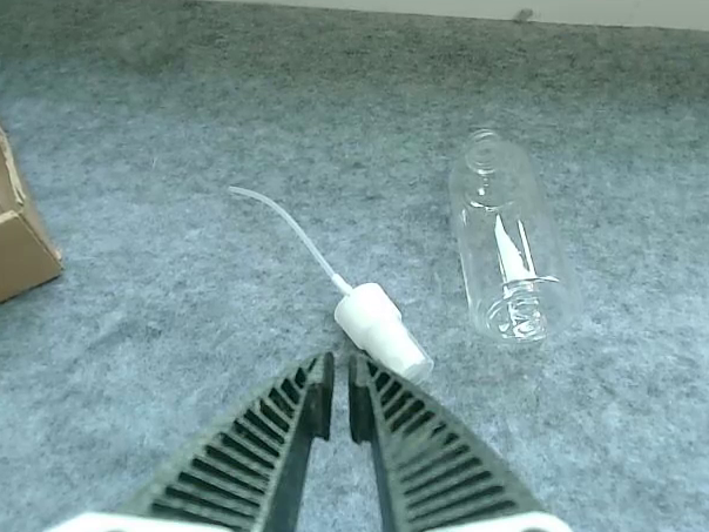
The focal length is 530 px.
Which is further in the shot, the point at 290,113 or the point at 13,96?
the point at 13,96

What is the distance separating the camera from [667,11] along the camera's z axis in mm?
363

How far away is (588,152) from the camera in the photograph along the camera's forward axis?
29.0 cm

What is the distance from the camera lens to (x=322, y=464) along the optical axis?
0.619 ft

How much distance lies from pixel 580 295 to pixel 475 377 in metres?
0.064

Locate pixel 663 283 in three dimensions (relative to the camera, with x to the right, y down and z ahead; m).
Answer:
(0.137, 0.008, 0.230)

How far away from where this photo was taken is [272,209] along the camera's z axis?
27.4 cm

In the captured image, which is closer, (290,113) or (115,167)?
(115,167)

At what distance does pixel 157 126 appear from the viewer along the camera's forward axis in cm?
32.5

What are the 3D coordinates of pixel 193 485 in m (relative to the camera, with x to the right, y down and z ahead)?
(-0.026, 0.036, 0.087)

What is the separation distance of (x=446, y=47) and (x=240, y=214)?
200 mm

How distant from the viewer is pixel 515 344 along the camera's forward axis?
21.5 centimetres

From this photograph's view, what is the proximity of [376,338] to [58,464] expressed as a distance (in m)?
0.123

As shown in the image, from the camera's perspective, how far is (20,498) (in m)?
0.187

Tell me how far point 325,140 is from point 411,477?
24.8 centimetres

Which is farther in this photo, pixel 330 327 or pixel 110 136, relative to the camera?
pixel 110 136

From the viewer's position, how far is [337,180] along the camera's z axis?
28.6 cm

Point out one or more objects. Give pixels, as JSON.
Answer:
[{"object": "uncapped bottle", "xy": [510, 246]}]
